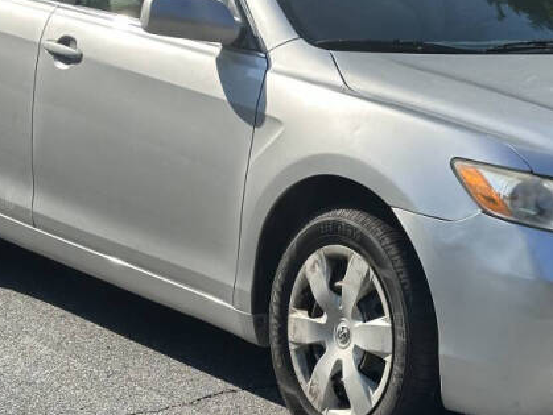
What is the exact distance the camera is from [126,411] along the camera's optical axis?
17.0 feet

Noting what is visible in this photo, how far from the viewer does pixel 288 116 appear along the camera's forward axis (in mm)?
4977

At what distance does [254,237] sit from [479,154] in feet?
2.99

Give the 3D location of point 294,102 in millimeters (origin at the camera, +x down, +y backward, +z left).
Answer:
(-314, -4974, -55)

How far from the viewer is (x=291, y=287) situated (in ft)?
16.2

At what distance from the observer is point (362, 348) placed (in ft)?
15.4

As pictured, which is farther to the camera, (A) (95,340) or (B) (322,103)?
(A) (95,340)

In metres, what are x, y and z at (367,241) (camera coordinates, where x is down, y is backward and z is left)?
(0.10, -4.62, -0.25)

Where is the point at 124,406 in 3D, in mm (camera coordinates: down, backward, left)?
(615, -5229, 466)

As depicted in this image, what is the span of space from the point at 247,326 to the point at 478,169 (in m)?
1.07

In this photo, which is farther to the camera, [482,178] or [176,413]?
[176,413]

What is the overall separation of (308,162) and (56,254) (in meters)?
1.48

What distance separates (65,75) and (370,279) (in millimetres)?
1677

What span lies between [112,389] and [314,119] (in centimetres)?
117

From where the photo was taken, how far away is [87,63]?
18.9ft

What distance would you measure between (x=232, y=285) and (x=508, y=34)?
1290mm

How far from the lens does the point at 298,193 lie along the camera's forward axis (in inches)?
195

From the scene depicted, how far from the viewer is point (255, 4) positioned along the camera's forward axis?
5309mm

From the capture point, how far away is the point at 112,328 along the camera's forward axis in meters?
6.13

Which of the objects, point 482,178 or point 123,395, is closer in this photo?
point 482,178

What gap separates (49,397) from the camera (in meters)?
5.30
